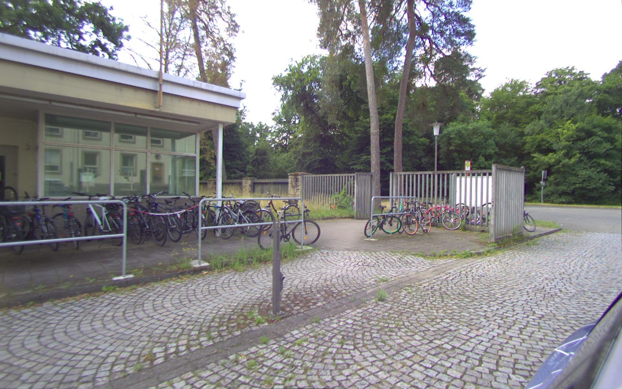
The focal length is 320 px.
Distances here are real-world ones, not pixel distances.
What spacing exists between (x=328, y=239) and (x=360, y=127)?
33490 millimetres

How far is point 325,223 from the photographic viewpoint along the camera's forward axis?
11.9m

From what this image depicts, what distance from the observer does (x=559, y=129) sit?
42.4 m

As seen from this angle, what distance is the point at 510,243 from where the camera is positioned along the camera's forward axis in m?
9.22

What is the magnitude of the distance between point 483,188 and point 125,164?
44.4 feet

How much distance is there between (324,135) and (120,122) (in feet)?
115

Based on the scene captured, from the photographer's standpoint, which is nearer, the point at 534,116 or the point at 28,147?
the point at 28,147

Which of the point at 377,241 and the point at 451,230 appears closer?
the point at 377,241

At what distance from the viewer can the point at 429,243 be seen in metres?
8.42

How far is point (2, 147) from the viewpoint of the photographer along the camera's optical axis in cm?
867

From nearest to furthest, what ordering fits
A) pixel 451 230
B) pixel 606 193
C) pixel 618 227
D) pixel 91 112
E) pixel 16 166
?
pixel 91 112
pixel 16 166
pixel 451 230
pixel 618 227
pixel 606 193

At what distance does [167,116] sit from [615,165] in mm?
51863

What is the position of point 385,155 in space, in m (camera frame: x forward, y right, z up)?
(40.27, 9.90, 4.31)

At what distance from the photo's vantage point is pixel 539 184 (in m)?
43.4

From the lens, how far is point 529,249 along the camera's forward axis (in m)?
8.64

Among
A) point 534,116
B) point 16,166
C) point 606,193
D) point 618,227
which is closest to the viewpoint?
point 16,166

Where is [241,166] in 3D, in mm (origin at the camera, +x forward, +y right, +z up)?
(49519, -10009, 3557)

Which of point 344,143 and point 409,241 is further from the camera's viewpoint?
point 344,143

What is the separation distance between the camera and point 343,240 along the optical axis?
27.9 ft

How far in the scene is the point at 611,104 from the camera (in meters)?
57.8

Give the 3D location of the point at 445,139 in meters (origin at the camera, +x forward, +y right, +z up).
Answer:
(43.83, 18.94, 6.67)

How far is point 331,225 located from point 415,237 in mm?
3053

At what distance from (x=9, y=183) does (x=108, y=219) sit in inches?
159
